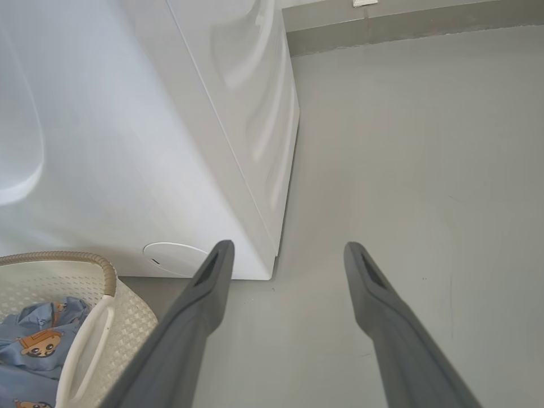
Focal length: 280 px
measured depth of the wall skirting at (x=428, y=22) (centimeters): 69.9
farther target (point (x=420, y=50), point (x=129, y=267)): point (x=420, y=50)
the round service cover at (x=173, y=258) depth from viewpoint (centimeters): 36.9
